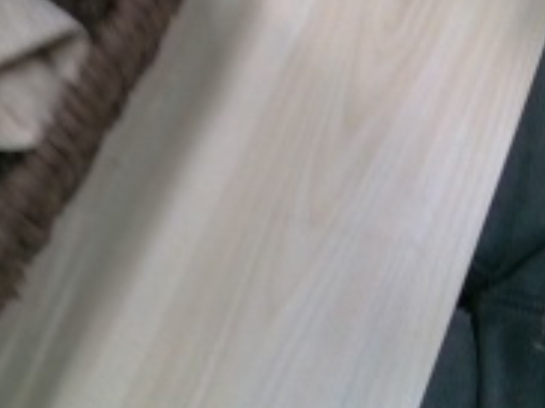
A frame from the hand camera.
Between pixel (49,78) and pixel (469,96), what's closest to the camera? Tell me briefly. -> Pixel (49,78), by the look of it.
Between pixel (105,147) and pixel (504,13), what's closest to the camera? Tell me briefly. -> Pixel (105,147), by the look of it.
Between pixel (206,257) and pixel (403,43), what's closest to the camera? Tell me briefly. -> Pixel (206,257), by the look of it.
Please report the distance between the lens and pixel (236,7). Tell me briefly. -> I'd say 26.6 cm.
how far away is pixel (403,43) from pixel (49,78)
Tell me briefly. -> roughly 15.6 cm
